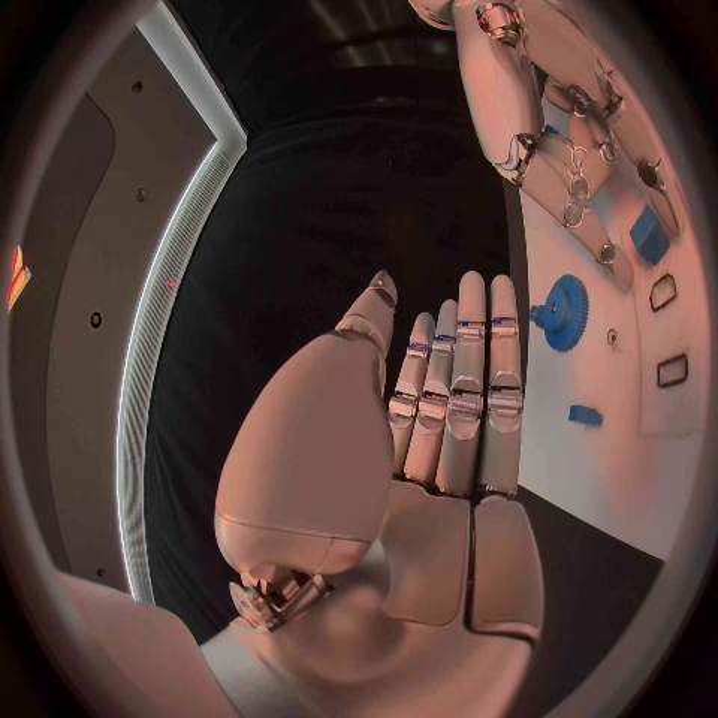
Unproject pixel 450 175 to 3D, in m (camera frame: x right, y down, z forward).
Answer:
(0.354, -0.593, 0.647)

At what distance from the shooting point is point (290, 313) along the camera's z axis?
679 millimetres

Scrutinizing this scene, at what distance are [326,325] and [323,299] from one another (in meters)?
0.08

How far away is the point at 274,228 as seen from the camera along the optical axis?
0.81 metres

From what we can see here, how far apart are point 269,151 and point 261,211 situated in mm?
570

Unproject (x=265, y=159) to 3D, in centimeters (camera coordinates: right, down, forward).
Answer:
(-66.1, -108.4, 102.4)

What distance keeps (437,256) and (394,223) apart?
18.7 centimetres

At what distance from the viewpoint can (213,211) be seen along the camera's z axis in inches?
42.23

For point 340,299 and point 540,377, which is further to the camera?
point 340,299

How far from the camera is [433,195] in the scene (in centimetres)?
64.6

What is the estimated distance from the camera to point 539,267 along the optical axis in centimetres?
19.9

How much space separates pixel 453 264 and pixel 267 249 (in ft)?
2.48

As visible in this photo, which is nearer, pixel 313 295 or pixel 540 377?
pixel 540 377

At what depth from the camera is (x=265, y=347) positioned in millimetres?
679

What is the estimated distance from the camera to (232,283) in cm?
80.8

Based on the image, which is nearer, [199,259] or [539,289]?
[539,289]

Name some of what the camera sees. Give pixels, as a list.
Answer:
- gear [566,310]

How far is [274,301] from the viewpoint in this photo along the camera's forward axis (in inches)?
27.99
